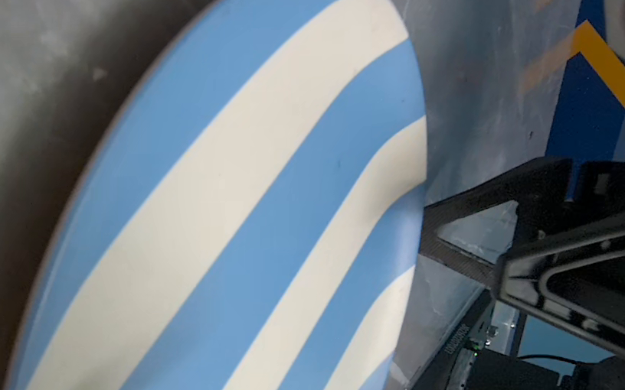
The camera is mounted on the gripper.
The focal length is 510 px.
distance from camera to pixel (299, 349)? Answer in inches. The depth is 6.7 in.
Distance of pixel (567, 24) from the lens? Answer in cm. It's 54.2 cm away.
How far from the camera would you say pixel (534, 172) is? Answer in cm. 27.6 cm from the camera.
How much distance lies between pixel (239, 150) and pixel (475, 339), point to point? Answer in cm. Close to 39.6 cm.
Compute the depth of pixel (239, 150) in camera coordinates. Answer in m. Roughly 0.115 m from the viewpoint.
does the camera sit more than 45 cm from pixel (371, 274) no
